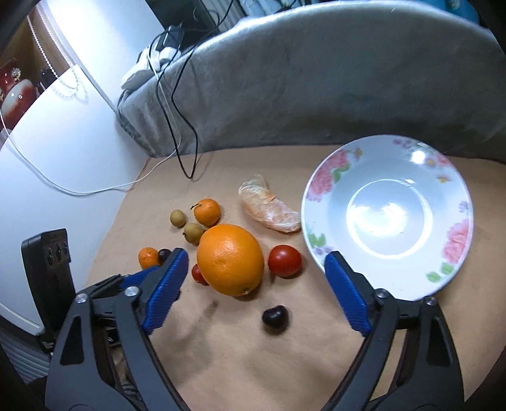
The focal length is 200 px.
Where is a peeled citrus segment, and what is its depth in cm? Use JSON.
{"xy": [262, 206], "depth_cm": 21.5}
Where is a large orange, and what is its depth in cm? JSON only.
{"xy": [229, 254], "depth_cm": 16.2}
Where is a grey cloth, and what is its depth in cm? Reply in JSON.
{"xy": [340, 71], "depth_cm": 15.9}
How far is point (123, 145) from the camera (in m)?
0.413
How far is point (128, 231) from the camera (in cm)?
34.5
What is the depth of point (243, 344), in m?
0.150
